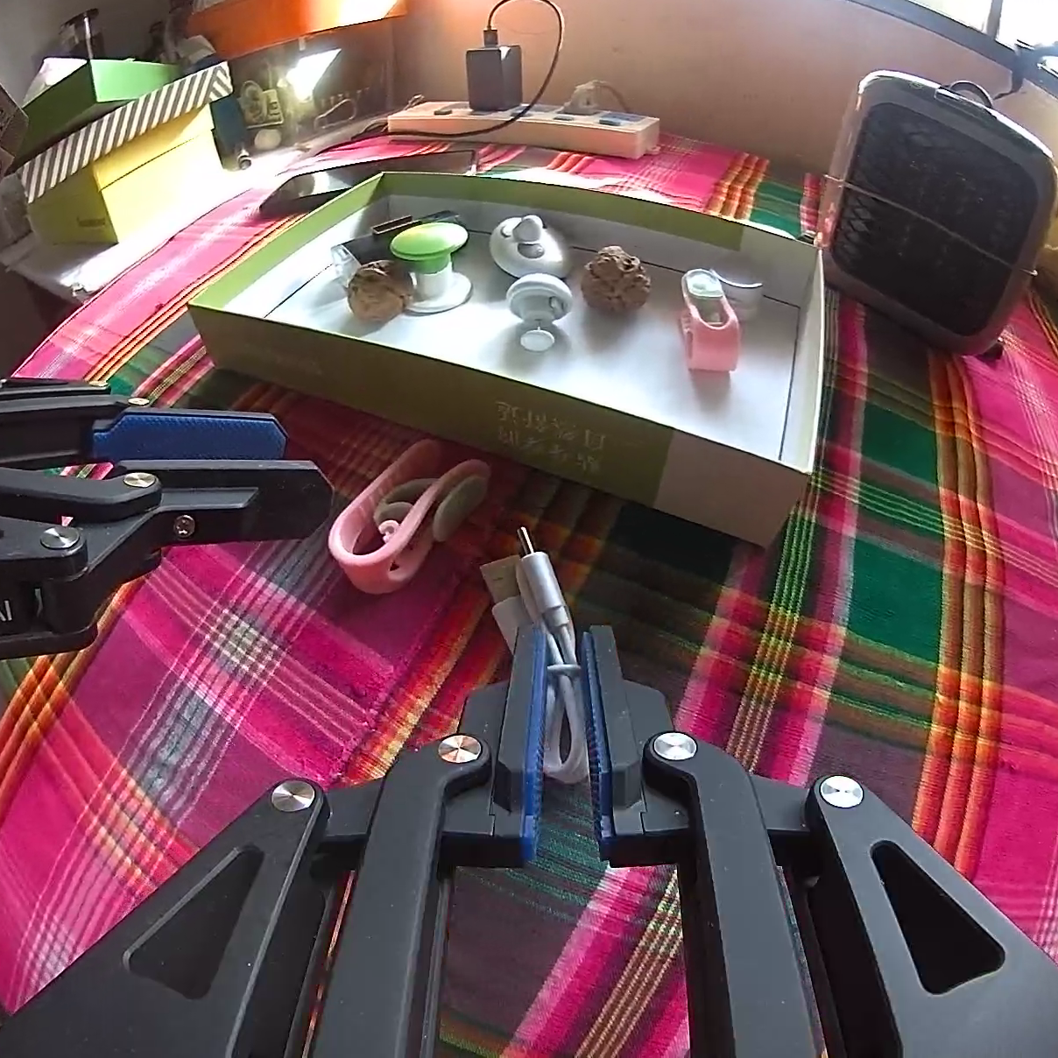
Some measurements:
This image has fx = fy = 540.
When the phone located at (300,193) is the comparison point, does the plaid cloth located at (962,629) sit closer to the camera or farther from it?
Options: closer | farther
closer
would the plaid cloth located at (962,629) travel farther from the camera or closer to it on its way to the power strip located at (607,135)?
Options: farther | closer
farther
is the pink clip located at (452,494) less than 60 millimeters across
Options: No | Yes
Yes
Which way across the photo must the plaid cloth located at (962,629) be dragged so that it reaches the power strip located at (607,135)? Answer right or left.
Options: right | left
left
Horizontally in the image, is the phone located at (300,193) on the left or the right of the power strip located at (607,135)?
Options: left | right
left
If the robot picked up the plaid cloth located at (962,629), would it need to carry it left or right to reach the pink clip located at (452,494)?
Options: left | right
left
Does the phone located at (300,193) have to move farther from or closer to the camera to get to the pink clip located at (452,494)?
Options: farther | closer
closer
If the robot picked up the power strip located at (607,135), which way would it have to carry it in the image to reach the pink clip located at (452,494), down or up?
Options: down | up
down
